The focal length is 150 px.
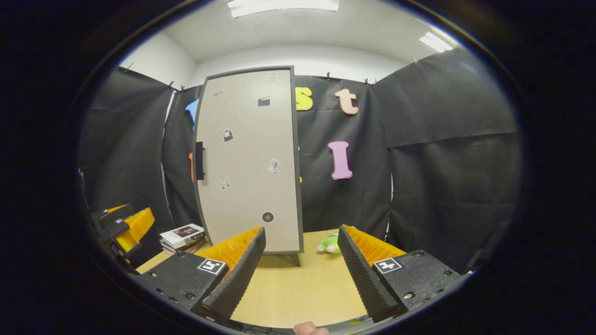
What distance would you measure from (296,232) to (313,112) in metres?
0.966

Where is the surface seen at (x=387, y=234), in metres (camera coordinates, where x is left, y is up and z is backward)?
(-0.845, -0.694, -1.139)

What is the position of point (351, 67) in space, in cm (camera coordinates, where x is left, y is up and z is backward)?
(-57.2, 128.5, -120.0)

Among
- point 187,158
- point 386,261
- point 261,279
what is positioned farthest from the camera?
point 187,158

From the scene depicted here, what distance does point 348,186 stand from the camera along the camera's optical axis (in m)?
1.070

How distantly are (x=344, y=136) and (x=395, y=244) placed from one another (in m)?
1.200

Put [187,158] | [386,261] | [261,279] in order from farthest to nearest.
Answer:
[187,158] > [261,279] > [386,261]

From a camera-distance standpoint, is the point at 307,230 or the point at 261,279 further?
the point at 307,230

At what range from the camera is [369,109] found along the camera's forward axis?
1.072m

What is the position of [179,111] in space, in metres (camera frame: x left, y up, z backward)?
(1.024, 0.572, -0.881)

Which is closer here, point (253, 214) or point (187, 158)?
point (253, 214)

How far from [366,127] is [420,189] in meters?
0.688

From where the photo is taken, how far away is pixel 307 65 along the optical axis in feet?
3.949

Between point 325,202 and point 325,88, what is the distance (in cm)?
106.0

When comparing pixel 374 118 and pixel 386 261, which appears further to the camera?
pixel 374 118

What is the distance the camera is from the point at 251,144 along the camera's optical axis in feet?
1.530

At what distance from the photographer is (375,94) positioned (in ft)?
3.498

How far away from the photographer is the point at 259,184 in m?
0.474

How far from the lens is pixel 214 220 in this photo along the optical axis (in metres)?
0.472

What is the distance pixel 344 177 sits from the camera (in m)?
1.057

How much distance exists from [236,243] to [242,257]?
0.023m

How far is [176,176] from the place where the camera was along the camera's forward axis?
866mm

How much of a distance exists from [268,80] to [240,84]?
0.365 feet
